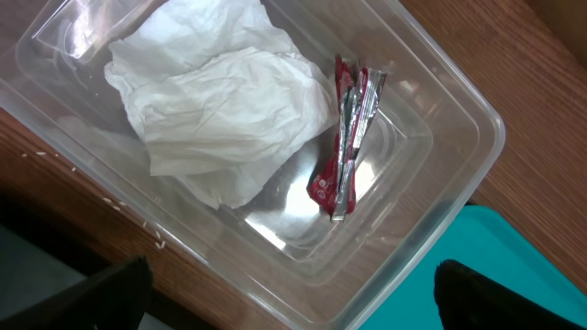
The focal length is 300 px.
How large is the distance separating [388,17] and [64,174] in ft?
0.896

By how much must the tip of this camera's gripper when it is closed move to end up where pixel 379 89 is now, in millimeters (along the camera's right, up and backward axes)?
(56, 84, -101)

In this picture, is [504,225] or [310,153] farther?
[504,225]

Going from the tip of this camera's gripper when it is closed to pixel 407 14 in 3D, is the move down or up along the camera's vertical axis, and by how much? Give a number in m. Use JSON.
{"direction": "up", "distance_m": 0.121}

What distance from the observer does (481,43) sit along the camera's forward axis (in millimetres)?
300

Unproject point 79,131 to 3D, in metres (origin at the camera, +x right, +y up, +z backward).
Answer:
(-0.164, 0.027, -0.224)

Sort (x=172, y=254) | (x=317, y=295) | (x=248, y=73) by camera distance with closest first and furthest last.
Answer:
(x=248, y=73) → (x=172, y=254) → (x=317, y=295)

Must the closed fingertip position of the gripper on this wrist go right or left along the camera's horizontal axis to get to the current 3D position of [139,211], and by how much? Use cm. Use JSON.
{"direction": "left", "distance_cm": 8.1}

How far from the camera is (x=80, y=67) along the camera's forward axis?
23.8cm

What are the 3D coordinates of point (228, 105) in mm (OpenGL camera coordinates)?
(-50, 46, -224)

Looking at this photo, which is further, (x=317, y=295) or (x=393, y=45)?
(x=317, y=295)

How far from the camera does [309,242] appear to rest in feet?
0.917

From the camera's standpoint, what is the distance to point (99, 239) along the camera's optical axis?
25.2 cm

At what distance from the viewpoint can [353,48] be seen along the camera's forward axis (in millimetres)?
261

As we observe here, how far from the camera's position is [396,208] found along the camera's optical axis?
0.293 metres

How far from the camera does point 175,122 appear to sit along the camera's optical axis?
218 millimetres

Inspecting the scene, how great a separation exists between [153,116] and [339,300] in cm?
23.5

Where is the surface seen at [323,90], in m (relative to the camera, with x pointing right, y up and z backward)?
(0.023, 0.062, -0.244)

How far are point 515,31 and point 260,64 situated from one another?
0.896 ft

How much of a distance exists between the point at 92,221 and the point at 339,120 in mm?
222

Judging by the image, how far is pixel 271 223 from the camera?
10.68 inches

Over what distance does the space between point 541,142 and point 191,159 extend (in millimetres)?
357

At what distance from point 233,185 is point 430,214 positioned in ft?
0.478

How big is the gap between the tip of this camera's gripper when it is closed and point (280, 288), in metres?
0.201

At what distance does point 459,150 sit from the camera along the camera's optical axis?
8.78 inches

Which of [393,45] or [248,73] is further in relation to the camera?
[248,73]

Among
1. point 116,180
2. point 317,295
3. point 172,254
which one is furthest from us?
point 317,295
